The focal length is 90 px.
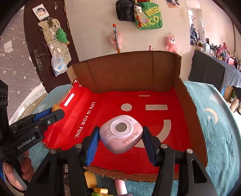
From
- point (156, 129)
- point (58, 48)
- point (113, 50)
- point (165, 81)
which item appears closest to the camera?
point (156, 129)

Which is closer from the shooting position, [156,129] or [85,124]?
[156,129]

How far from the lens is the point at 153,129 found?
8.04 inches

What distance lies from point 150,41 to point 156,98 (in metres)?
1.11

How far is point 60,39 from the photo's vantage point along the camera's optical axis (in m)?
0.74

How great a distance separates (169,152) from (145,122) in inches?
6.46

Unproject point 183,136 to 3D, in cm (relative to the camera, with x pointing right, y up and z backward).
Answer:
(13.5, -6.8, -15.9)

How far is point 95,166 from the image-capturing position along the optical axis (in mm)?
152

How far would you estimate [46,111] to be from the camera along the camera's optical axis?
15.3 cm

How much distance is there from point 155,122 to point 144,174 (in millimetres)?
132

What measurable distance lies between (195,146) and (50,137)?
1.127 feet

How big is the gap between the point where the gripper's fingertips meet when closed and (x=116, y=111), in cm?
13.9

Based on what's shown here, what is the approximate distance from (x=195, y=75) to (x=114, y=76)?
4.711 feet

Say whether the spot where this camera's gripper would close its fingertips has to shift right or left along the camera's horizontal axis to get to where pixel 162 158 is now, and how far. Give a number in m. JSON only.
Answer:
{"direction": "right", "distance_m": 0.033}

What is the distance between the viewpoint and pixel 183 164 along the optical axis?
0.168 feet

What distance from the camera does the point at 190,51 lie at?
89.8 centimetres

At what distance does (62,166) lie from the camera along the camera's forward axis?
0.181 ft

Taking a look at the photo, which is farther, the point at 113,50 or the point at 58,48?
the point at 113,50

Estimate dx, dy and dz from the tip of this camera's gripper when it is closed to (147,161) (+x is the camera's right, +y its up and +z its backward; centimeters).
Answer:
(5.1, -7.5, -2.3)

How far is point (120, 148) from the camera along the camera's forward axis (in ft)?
0.29

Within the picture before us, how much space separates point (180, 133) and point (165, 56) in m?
0.20

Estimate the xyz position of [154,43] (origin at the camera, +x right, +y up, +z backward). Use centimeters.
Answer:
(45.1, 81.8, -98.2)

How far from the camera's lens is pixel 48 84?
771 millimetres

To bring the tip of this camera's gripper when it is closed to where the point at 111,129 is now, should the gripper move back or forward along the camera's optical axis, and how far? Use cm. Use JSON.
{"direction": "back", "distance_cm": 3.0}

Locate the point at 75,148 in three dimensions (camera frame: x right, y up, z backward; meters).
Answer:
(-0.039, -0.038, -0.068)

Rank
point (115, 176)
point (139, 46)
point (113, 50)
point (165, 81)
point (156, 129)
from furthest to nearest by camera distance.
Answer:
point (113, 50) → point (139, 46) → point (165, 81) → point (156, 129) → point (115, 176)

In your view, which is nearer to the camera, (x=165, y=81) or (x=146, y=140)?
(x=146, y=140)
